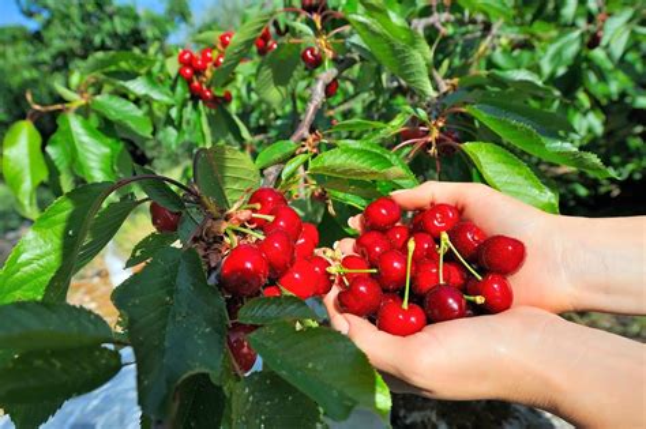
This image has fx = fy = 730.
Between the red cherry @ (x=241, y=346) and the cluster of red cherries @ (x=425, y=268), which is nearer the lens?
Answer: red cherry
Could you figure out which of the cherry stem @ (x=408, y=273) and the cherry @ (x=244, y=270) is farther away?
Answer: cherry stem
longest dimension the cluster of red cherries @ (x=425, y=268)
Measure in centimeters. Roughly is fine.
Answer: 11
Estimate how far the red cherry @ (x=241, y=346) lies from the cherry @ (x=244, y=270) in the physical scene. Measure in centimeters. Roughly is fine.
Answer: 4
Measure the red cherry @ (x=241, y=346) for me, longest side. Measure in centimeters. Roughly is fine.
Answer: 2
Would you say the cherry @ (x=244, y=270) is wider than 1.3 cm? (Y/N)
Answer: Y.
